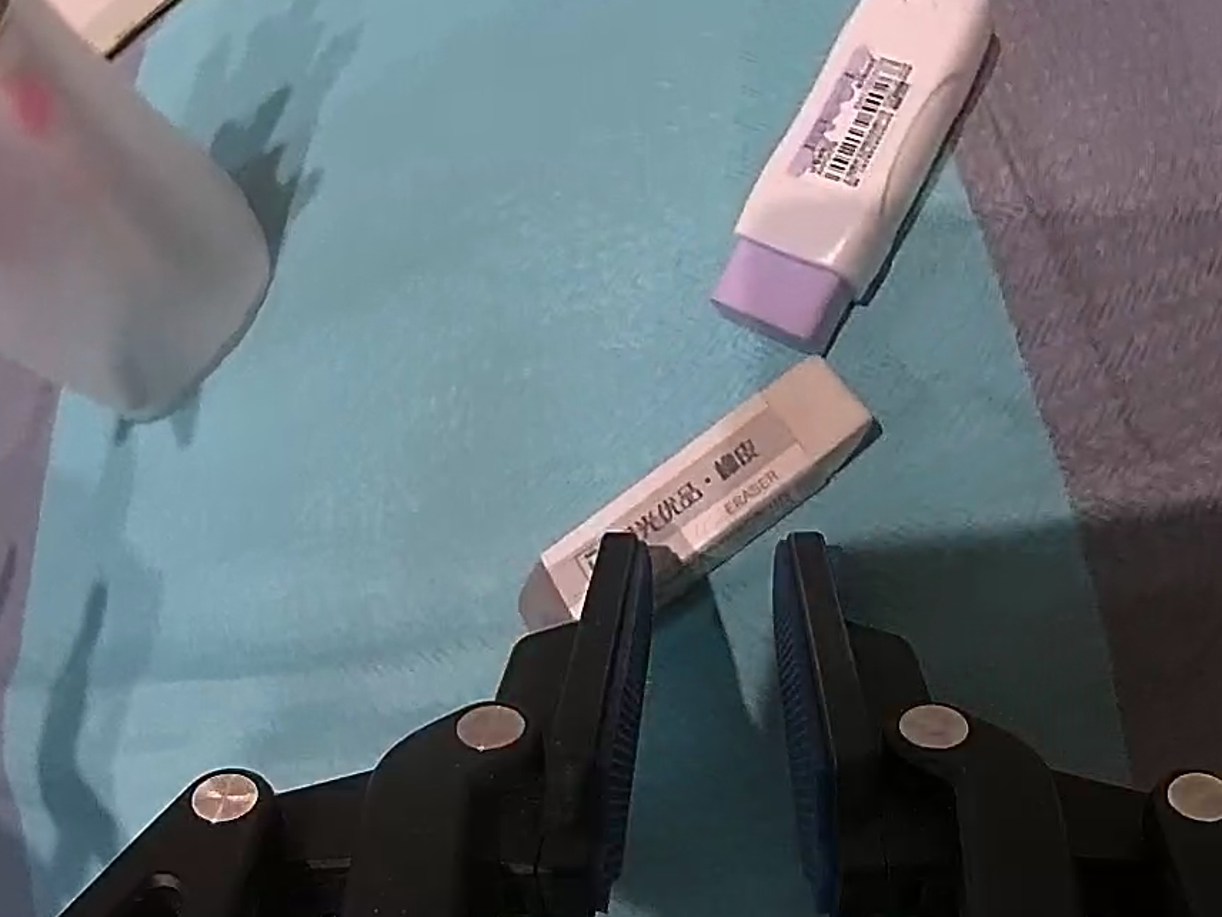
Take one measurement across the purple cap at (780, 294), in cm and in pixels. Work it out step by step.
Real span ≈ 2.1 cm
Edges: (724, 269), (840, 321)
Span in the image = √((840 - 724)² + (321 - 269)²) = 127 px
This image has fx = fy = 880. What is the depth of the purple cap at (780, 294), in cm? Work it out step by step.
Depth = focal length · real span / span in the image = 880 · 2.1 / 127 = 14.6 cm
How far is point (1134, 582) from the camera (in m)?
0.115
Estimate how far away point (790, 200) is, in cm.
14.4
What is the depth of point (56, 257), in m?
0.144
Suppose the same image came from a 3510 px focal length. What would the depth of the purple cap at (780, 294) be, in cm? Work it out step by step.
Depth = focal length · real span / span in the image = 3510 · 2.1 / 127 = 58.0 cm
